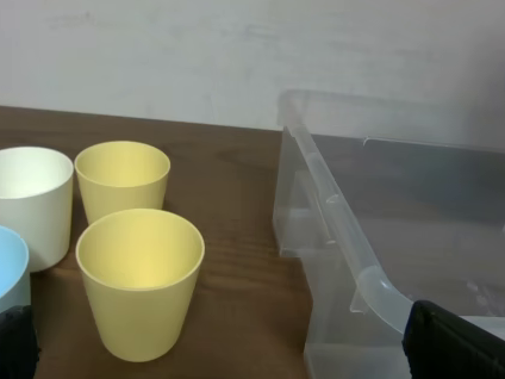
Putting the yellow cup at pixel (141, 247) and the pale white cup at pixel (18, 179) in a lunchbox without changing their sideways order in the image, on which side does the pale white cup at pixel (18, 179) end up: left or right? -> left
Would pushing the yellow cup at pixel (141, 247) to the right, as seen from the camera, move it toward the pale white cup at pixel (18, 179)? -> no
